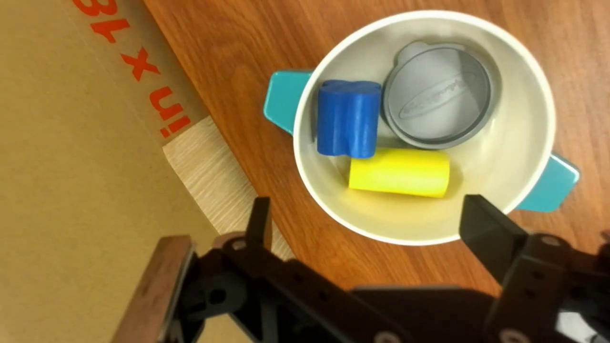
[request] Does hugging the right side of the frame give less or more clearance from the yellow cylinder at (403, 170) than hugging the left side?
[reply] less
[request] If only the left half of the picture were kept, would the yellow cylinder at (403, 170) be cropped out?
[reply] yes
